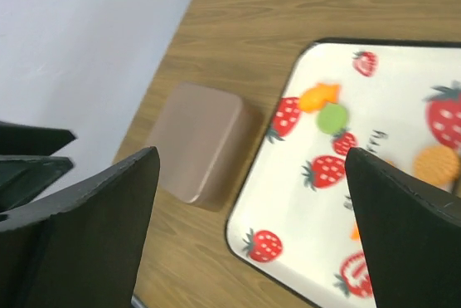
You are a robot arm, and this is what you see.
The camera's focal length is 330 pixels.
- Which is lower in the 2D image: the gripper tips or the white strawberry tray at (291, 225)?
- the white strawberry tray at (291, 225)
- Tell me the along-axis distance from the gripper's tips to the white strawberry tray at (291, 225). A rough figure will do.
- 13 centimetres
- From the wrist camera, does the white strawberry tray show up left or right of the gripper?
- right
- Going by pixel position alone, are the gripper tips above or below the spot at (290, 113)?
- below
